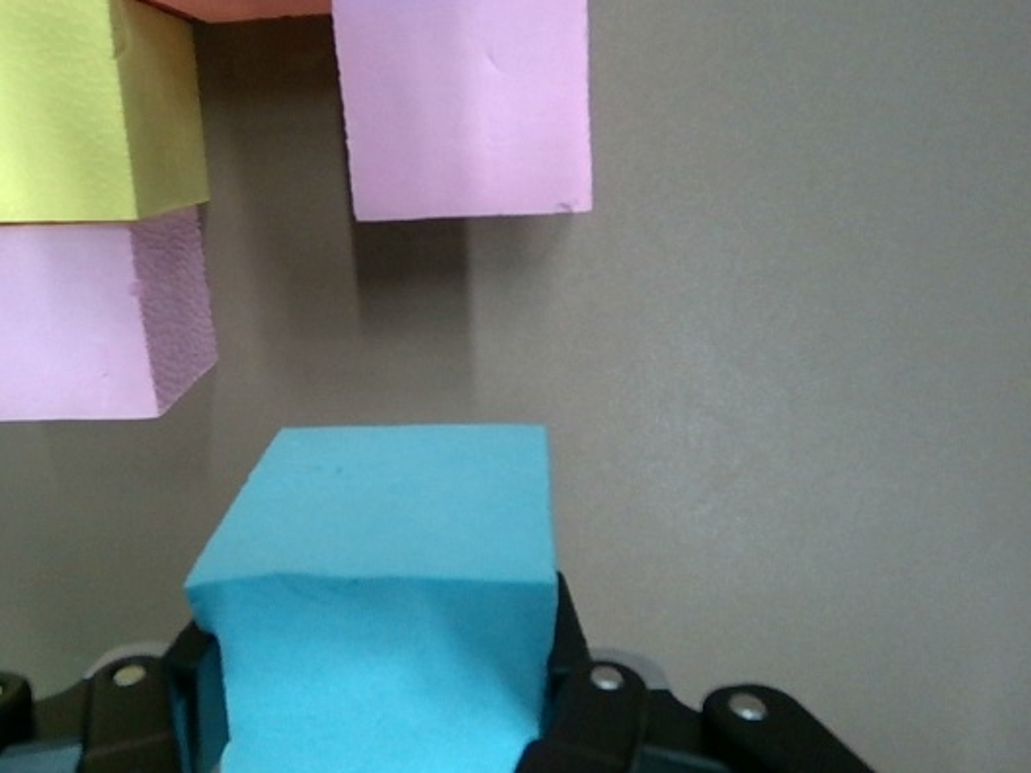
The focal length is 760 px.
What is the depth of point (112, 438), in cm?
29.5
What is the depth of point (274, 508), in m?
0.143
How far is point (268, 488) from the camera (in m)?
0.150
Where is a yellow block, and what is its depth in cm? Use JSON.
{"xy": [53, 98], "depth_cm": 19.9}
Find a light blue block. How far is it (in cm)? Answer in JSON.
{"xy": [373, 576], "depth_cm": 12.0}
